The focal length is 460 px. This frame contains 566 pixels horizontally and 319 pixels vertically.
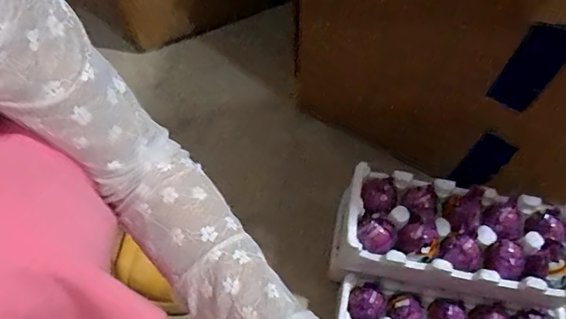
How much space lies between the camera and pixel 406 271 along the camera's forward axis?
0.533m

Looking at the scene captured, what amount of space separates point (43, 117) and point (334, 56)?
0.514m

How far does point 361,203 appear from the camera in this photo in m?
0.560

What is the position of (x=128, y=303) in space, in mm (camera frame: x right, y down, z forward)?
(-104, 97, 310)

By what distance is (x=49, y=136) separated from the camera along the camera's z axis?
12.01 inches

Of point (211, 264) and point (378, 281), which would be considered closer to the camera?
point (211, 264)

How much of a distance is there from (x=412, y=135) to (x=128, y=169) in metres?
0.507

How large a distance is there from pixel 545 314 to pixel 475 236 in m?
0.149

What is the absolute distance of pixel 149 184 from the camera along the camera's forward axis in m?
0.352

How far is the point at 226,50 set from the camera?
34.01 inches

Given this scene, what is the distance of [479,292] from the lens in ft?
1.802

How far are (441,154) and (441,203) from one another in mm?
161

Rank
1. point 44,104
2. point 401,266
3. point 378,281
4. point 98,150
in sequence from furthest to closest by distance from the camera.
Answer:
point 378,281 → point 401,266 → point 98,150 → point 44,104

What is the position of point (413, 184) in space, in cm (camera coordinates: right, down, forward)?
(16.9, 3.2, 57.5)

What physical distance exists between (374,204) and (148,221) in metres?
0.298

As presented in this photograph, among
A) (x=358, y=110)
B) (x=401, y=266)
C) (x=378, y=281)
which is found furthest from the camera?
(x=358, y=110)

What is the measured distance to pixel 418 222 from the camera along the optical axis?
0.539m

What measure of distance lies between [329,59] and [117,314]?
541mm

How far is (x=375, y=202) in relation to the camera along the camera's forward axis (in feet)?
1.832

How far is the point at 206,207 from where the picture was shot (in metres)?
0.352

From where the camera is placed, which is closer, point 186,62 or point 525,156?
point 525,156

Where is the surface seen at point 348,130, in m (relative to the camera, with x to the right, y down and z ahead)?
(0.113, -0.050, 0.776)

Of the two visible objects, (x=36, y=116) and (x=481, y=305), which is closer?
(x=36, y=116)
